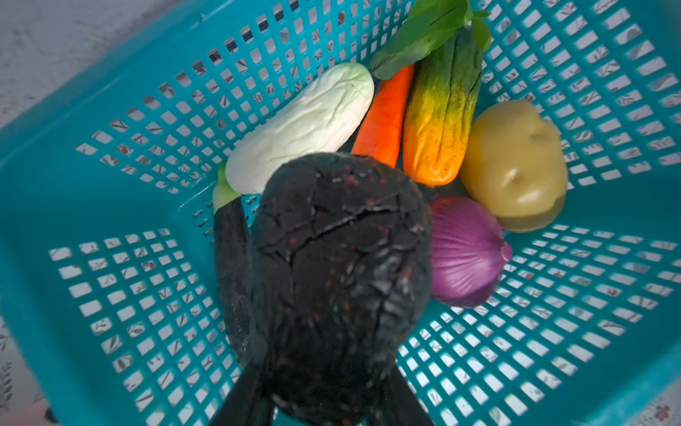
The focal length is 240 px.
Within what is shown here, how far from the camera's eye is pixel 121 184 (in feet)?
0.475

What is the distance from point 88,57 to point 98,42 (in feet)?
0.052

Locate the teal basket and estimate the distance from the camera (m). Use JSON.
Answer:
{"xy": [108, 207], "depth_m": 0.143}

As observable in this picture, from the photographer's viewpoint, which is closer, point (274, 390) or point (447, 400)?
point (274, 390)

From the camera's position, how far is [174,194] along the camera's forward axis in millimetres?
185

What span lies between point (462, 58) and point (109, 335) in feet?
0.909

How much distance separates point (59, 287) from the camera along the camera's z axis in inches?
4.22

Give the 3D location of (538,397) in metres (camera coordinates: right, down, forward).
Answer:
(0.098, 0.086, 0.130)

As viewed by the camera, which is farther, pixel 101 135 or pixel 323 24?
pixel 323 24

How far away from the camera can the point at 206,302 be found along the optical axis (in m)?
0.184

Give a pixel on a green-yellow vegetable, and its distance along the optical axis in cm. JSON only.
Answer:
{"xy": [438, 121], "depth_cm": 17.8}

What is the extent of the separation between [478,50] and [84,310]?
11.50 inches

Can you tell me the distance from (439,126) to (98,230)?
0.234 m

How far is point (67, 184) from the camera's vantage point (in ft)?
0.384

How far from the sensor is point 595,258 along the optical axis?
0.175m

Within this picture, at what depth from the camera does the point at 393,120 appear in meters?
0.187

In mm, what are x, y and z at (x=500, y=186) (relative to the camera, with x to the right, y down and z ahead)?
(112, -18, 181)

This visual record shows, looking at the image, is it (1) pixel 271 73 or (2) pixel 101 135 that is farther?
(1) pixel 271 73

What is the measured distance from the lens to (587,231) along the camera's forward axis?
194mm
